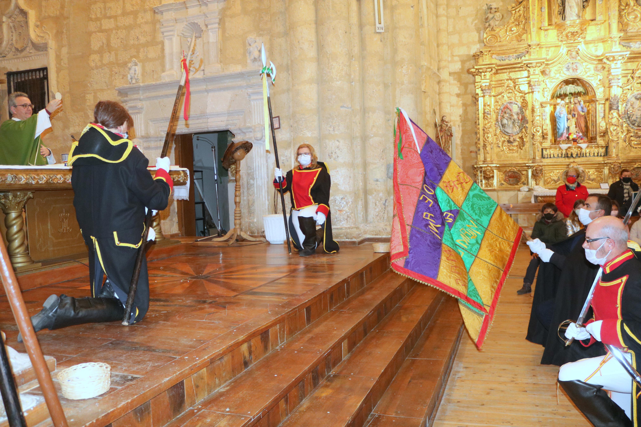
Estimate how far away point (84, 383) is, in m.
2.05
